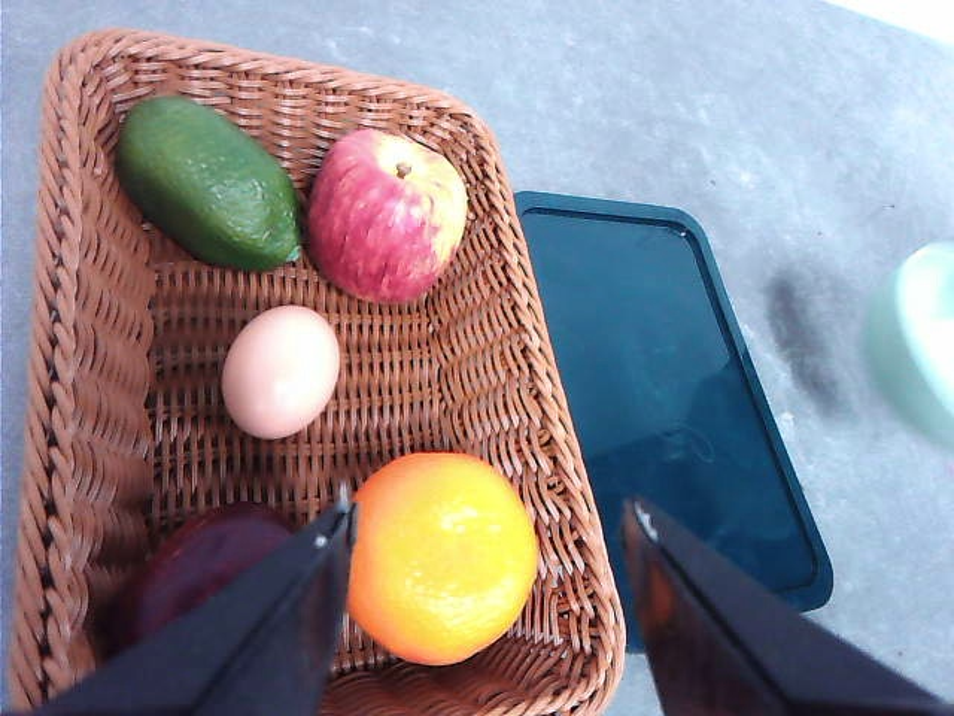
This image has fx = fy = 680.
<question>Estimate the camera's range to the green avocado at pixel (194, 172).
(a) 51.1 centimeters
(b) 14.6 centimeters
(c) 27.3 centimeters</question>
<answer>c</answer>
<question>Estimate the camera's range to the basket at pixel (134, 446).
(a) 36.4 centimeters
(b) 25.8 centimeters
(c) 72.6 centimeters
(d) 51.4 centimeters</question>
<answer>b</answer>
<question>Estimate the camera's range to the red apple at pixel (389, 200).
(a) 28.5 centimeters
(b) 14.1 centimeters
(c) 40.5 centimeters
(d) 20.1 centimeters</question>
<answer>a</answer>
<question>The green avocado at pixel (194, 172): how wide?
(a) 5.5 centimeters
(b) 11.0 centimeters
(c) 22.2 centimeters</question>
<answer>a</answer>
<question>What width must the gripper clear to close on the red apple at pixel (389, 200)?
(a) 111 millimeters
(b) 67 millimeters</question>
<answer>b</answer>
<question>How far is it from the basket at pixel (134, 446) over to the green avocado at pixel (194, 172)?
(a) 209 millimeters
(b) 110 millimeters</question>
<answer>b</answer>
